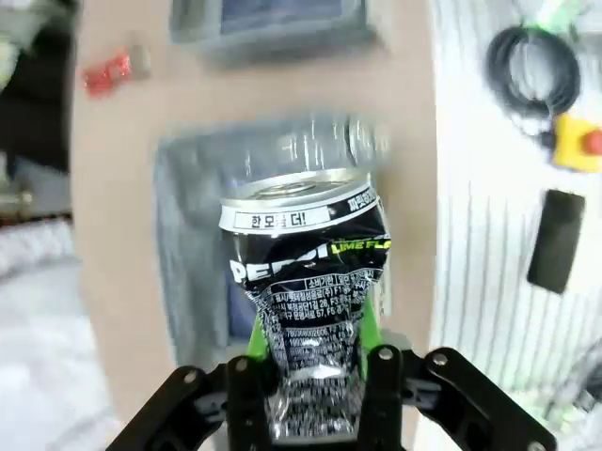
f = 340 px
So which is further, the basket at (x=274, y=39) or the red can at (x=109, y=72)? That's the red can.
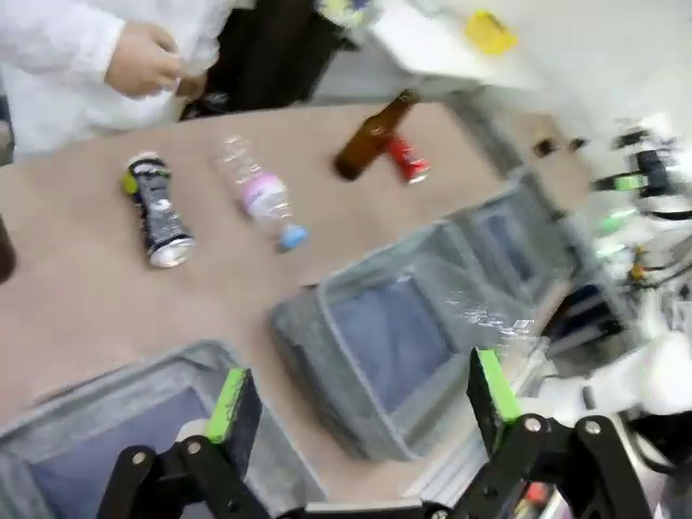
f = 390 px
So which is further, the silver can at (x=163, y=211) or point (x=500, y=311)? That's point (x=500, y=311).
